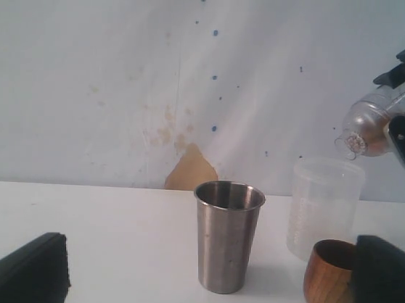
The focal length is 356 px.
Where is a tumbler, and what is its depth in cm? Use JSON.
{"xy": [228, 240], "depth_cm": 41.4}
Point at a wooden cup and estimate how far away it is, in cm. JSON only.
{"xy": [330, 284], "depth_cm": 38.9}
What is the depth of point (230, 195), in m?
0.482
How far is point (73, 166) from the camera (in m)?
0.741
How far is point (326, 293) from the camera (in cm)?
39.4
